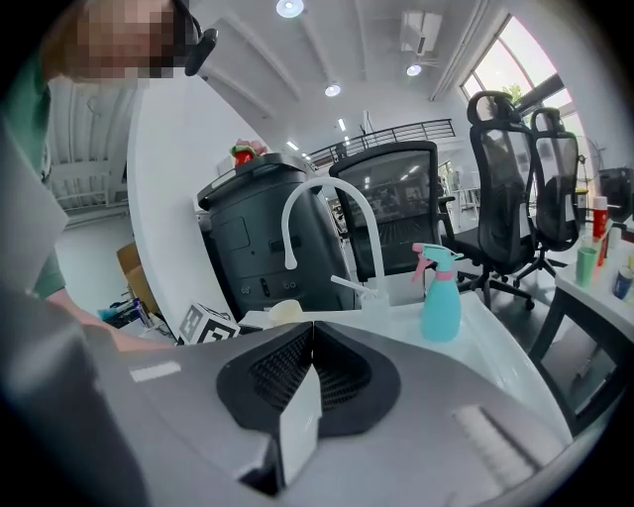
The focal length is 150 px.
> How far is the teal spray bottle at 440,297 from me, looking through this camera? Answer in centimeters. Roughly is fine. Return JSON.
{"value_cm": 21}
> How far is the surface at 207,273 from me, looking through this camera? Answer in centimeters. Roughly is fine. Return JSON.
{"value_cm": 57}
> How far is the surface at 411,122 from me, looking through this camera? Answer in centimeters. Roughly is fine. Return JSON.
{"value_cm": 376}
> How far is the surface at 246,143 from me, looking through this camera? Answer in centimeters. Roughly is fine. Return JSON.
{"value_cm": 47}
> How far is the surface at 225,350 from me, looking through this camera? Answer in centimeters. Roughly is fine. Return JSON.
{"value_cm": 6}
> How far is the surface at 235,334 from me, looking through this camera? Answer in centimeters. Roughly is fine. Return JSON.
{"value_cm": 21}
